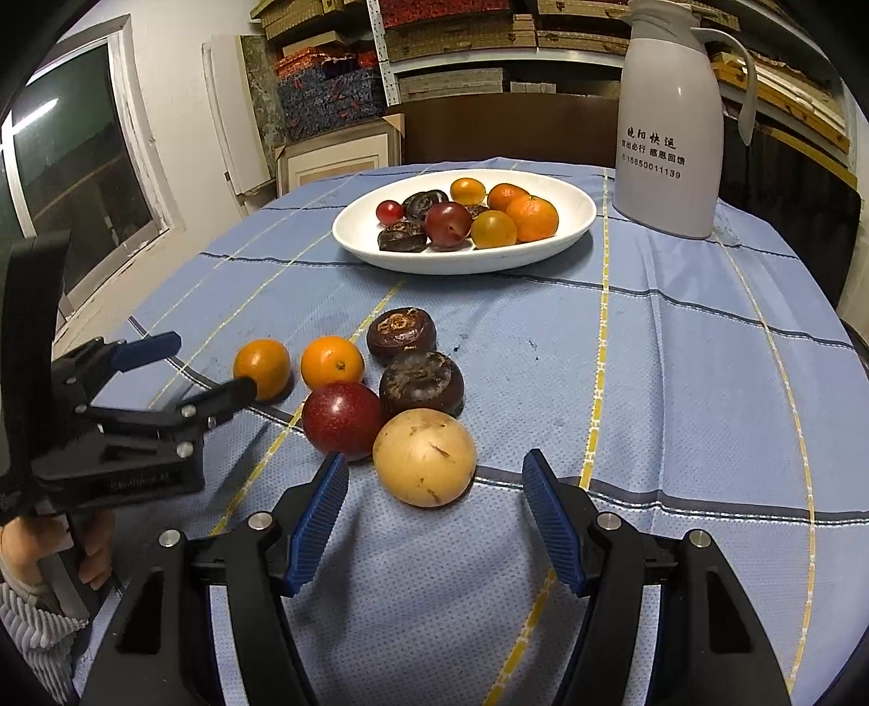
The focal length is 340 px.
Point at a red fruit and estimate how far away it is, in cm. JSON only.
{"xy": [342, 418], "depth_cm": 13.7}
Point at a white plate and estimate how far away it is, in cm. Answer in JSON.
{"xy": [575, 209], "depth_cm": 28.2}
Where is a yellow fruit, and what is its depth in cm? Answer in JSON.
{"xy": [424, 457], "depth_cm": 12.1}
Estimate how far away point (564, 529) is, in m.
0.074
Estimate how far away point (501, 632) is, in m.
0.093
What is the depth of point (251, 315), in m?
0.270
